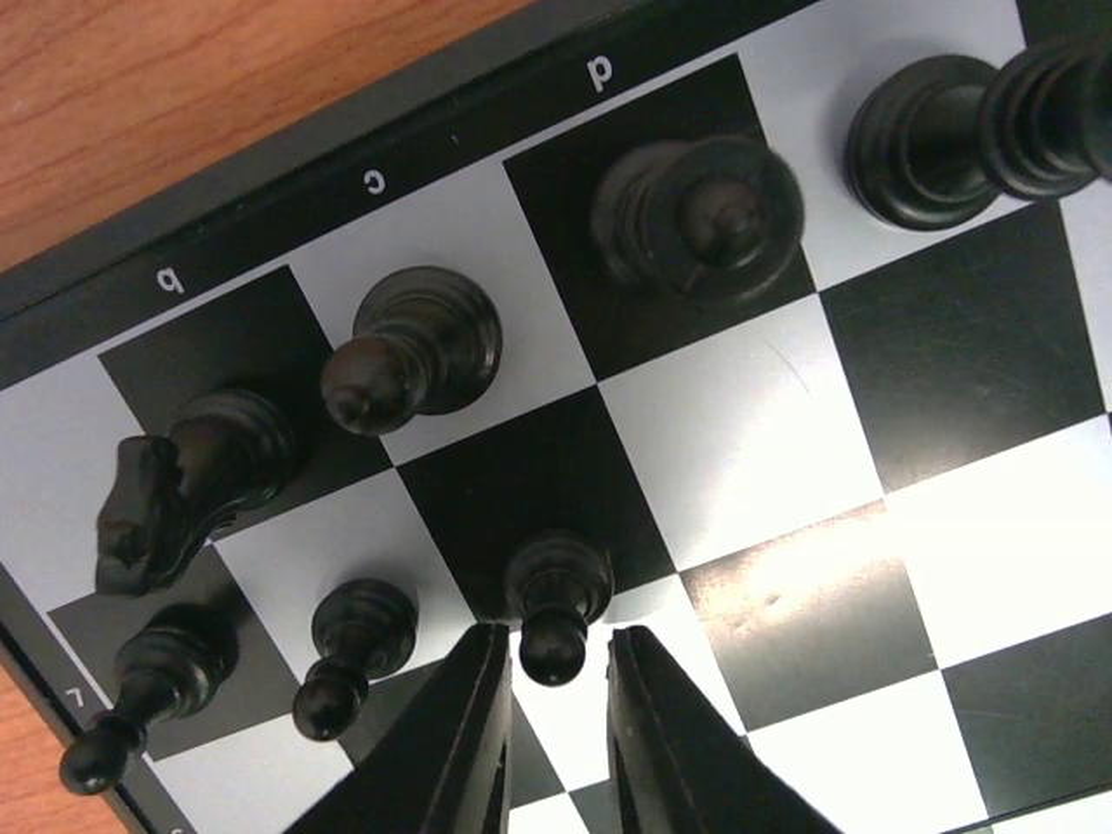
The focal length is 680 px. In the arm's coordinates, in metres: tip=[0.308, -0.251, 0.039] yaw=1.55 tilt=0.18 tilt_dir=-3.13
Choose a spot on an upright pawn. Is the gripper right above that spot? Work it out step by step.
Upright pawn: pixel (556, 593)
Going straight down, the gripper lands at: (560, 627)
Error right in the picture ≈ 0.000 m
Error up in the picture ≈ 0.013 m
Picture right, in the arm's axes = (cos(yaw), sin(yaw)) = (cos(1.55), sin(1.55)) = (0.021, 1.000)
Picture up, in the arm's axes = (-sin(yaw), cos(yaw)) = (-1.000, 0.021)
Move = error right × picture right + error up × picture up = 0.000 × (0.021, 1.000) + 0.013 × (-1.000, 0.021) = (-0.013, 0.000) m
Goal = tip + move = (0.308, -0.251) + (-0.013, 0.000) = (0.295, -0.251) m
Length of the move = √((-0.013)² + 0.000²) = 0.013 m
Lined up (within 0.02 m)? 0.013 < 0.02, so yes
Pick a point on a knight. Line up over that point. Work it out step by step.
Knight: pixel (174, 494)
Going straight down, the gripper lands at: (560, 627)
Error right in the picture ≈ -0.043 m
Error up in the picture ≈ 0.031 m
Picture right, in the arm's axes = (cos(yaw), sin(yaw)) = (cos(1.55), sin(1.55)) = (0.021, 1.000)
Picture up, in the arm's axes = (-sin(yaw), cos(yaw)) = (-1.000, 0.021)
Move = error right × picture right + error up × picture up = -0.043 × (0.021, 1.000) + 0.031 × (-1.000, 0.021) = (-0.032, -0.042) m
Goal = tip + move = (0.308, -0.251) + (-0.032, -0.042) = (0.276, -0.293) m
Length of the move = √((-0.032)² + (-0.042)²) = 0.053 m
Lined up before the move (within 0.02 m)? 0.053 ≥ 0.02, so no
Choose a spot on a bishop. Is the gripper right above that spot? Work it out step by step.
Bishop: pixel (409, 357)
Going straight down, the gripper lands at: (560, 627)
Error right in the picture ≈ -0.014 m
Error up in the picture ≈ 0.048 m
Picture right, in the arm's axes = (cos(yaw), sin(yaw)) = (cos(1.55), sin(1.55)) = (0.021, 1.000)
Picture up, in the arm's axes = (-sin(yaw), cos(yaw)) = (-1.000, 0.021)
Move = error right × picture right + error up × picture up = -0.014 × (0.021, 1.000) + 0.048 × (-1.000, 0.021) = (-0.048, -0.013) m
Goal = tip + move = (0.308, -0.251) + (-0.048, -0.013) = (0.260, -0.264) m
Length of the move = √((-0.048)² + (-0.013)²) = 0.050 m
Lined up (within 0.02 m)? 0.050 ≥ 0.02, so no
